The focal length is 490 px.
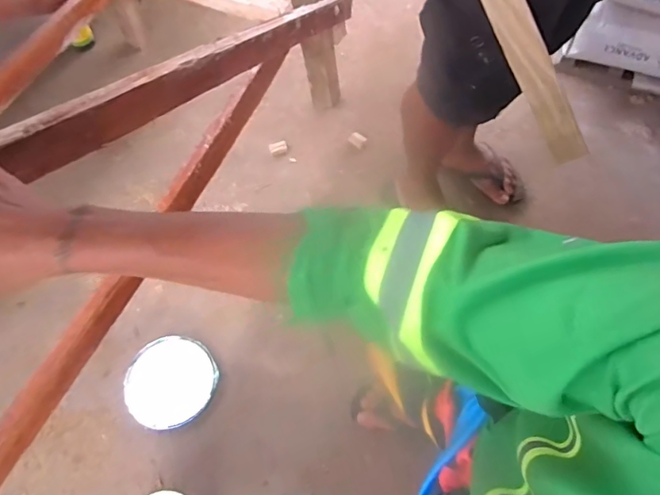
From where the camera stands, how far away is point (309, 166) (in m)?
1.171

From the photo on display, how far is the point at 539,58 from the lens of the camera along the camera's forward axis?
0.515 meters

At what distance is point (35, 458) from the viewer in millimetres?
894

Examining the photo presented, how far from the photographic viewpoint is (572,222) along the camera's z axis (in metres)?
1.101

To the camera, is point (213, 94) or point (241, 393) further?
point (213, 94)

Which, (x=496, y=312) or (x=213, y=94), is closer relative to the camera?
(x=496, y=312)

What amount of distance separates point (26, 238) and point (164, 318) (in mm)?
700

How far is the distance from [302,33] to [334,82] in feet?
0.847

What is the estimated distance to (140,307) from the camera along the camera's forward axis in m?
0.999

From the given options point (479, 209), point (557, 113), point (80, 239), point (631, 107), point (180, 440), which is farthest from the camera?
point (631, 107)

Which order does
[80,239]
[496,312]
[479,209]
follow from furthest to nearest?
[479,209]
[80,239]
[496,312]

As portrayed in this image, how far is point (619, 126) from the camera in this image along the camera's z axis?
1206 millimetres

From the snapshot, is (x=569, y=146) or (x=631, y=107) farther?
(x=631, y=107)

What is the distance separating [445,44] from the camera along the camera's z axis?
24.68 inches

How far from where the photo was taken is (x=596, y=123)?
3.979 feet

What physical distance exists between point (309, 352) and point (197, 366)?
219 millimetres

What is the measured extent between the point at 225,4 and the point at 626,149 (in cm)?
100.1

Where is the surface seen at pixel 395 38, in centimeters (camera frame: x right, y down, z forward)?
(18.1, -57.8, 135.1)

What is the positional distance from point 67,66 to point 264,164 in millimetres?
692

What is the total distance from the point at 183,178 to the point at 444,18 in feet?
1.631

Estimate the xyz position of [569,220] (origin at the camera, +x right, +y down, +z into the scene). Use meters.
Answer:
(0.539, -0.060, 1.100)

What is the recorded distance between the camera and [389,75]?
4.200 feet

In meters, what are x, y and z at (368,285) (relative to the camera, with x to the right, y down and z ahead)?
(0.025, 0.024, 0.315)
